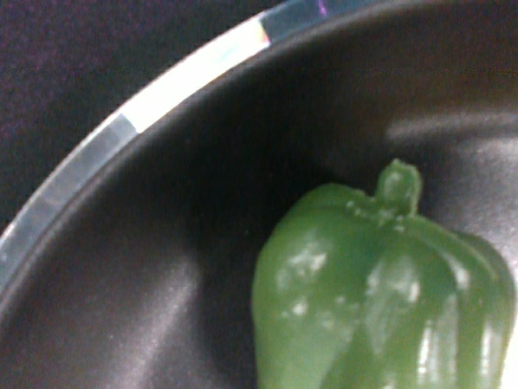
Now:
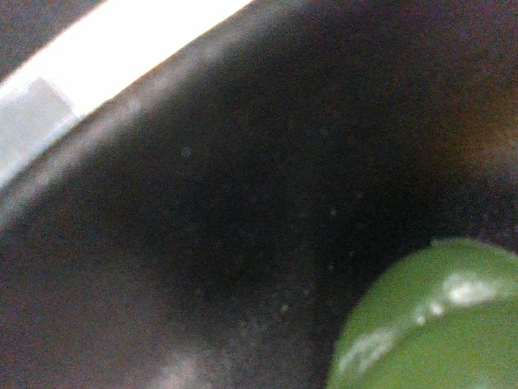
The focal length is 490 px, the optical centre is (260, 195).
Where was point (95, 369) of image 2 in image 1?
[141, 261]
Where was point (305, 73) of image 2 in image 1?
[243, 102]
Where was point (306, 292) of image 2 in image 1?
[258, 223]
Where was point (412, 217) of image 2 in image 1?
[318, 177]
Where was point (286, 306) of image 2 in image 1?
[247, 230]
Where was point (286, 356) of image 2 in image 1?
[248, 262]
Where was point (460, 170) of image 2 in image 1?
[343, 149]
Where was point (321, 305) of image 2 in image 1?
[268, 231]
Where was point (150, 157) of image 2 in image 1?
[172, 144]
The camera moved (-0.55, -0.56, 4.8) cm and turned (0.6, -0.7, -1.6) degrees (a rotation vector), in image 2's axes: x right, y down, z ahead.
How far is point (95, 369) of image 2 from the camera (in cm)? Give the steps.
Match in image 1: (141, 261)
Lens distortion: small
With the camera's turn undone = (141, 261) rotated by (-0.6, 0.7, 1.6) degrees = (145, 263)
Shift in y = 263 − 369 = -106 px
Pixels from centre = 263 − 195 = 68 px
Depth = (focal length × move down − pixels from centre × move ahead) ÷ shift = (490 × (-0.56) − 68 × 4.8) ÷ (-106) = (-274.4 − 326.4) ÷ (-106) = -600.8 ÷ (-106) = 5.7 cm
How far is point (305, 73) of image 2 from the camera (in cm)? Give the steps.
Match in image 1: (243, 102)
Lens distortion: small
With the camera's turn undone = (243, 102) rotated by (-0.6, 0.7, 1.6) degrees = (252, 107)
Shift in x = 252 − 305 = -53 px
Pixels from centre = 252 − 260 = -8 px
Depth = (focal length × move right − pixels from centre × move ahead) ÷ shift = (490 × (-0.55) − (-8) × 4.8) ÷ (-53) = (-269.5 − (-38.4)) ÷ (-53) = -231.1 ÷ (-53) = 4.4 cm
